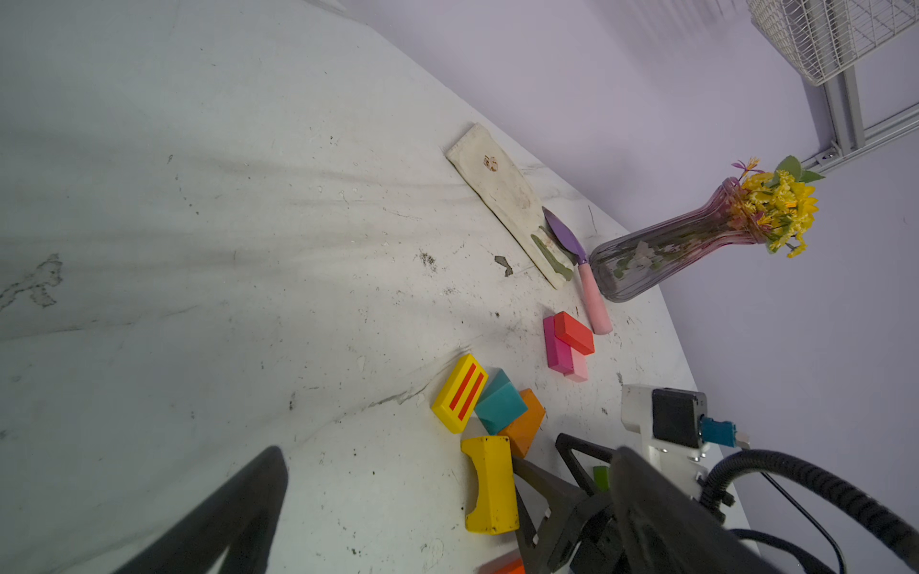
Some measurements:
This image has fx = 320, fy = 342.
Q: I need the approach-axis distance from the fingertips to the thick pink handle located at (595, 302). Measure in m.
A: 0.354
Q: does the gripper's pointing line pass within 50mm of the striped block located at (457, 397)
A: no
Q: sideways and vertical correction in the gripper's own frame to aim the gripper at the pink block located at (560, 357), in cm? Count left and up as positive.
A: [-13.1, -15.6]
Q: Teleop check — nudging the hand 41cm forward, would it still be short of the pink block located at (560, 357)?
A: no
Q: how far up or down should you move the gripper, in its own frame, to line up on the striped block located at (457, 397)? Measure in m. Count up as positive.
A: -0.109
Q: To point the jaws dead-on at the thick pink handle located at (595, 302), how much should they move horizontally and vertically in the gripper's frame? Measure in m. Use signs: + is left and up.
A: [-0.219, -0.152]
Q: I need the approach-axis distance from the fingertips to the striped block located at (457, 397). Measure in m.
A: 0.135
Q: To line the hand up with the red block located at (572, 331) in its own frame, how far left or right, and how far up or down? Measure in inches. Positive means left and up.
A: [-6.0, -5.4]
